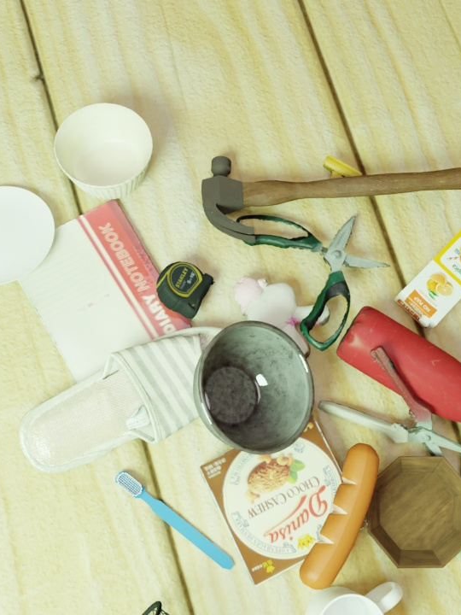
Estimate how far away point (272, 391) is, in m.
0.833
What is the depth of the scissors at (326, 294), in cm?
95.0
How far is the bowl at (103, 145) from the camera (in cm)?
95.5
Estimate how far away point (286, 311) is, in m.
0.926
